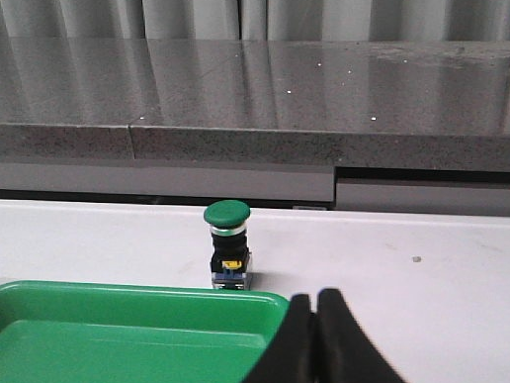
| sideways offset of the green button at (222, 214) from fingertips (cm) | left by 7.6 |
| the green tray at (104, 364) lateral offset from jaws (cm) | left by 15.2 |
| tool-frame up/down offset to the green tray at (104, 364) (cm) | down by 16.5 |
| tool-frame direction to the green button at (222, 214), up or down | down |
